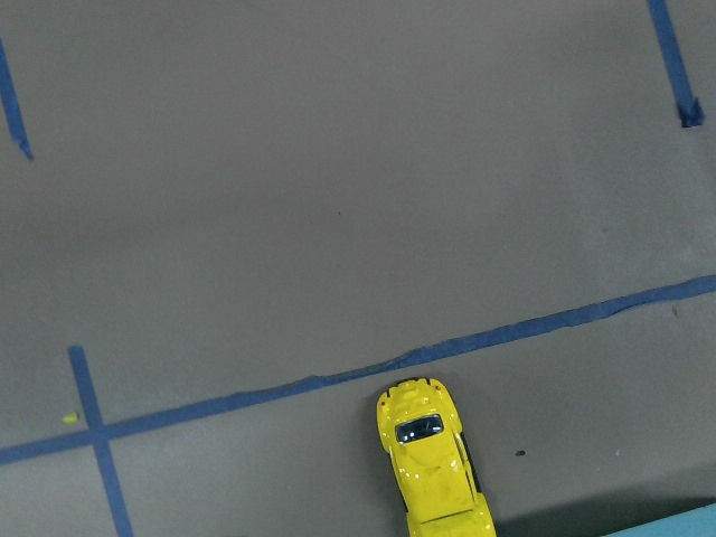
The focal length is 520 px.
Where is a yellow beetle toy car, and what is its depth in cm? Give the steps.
Position in the image: (418, 420)
Edge pixels: (395, 475), (467, 452)
Size in pixels = sqrt((467 - 395)^2 + (475 - 452)^2) = 76 px
Physical size: about 4.2 cm
Depth = focal length * physical size / size in pixels = 520 * 4.2 / 76 = 28.7 cm
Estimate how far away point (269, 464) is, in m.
0.318
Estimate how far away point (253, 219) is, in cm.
31.7
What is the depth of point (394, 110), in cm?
31.2
